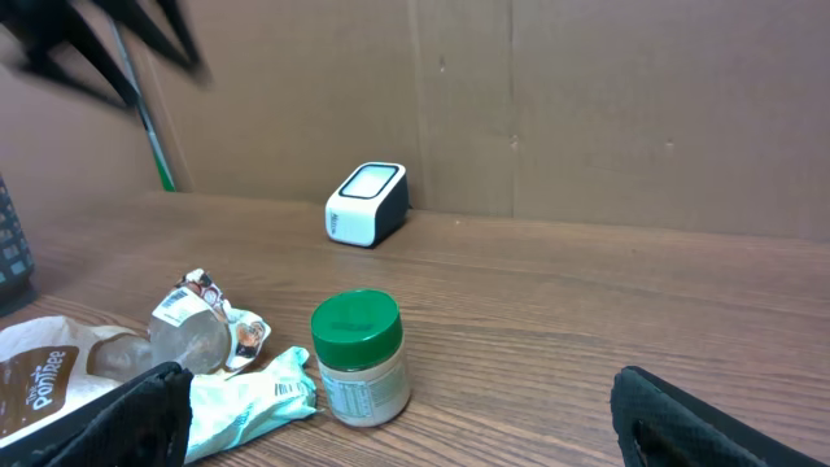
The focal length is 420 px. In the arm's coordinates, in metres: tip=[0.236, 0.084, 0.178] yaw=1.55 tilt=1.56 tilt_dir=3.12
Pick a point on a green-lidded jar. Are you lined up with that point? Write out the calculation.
Green-lidded jar: pixel (355, 319)
Where the gripper would land, going straight down: below the picture
Offset right in the picture ≈ -0.052 m
Offset up in the picture ≈ 0.177 m
Picture right, in the arm's axes = (cos(yaw), sin(yaw)) = (cos(1.55), sin(1.55)) = (0.021, 1.000)
Picture up, in the arm's axes = (-sin(yaw), cos(yaw)) = (-1.000, 0.021)
Move = offset right × picture right + offset up × picture up = -0.052 × (0.021, 1.000) + 0.177 × (-1.000, 0.021) = (-0.178, -0.048) m
Target = tip + move = (0.236, 0.084) + (-0.178, -0.048) = (0.058, 0.036) m
Length of the move = √((-0.178)² + (-0.048)²) = 0.184 m
Lined up (within 0.02 m)? 0.184 ≥ 0.02, so no
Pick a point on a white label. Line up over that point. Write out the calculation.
White label: pixel (183, 304)
Where the gripper would land, going straight down: below the picture
Offset right in the picture ≈ -0.240 m
Offset up in the picture ≈ 0.268 m
Picture right, in the arm's axes = (cos(yaw), sin(yaw)) = (cos(1.55), sin(1.55)) = (0.021, 1.000)
Picture up, in the arm's axes = (-sin(yaw), cos(yaw)) = (-1.000, 0.021)
Move = offset right × picture right + offset up × picture up = -0.240 × (0.021, 1.000) + 0.268 × (-1.000, 0.021) = (-0.273, -0.234) m
Target = tip + move = (0.236, 0.084) + (-0.273, -0.234) = (-0.037, -0.150) m
Length of the move = √((-0.273)² + (-0.234)²) = 0.360 m
Lined up already (within 0.02 m)? 0.360 ≥ 0.02, so no
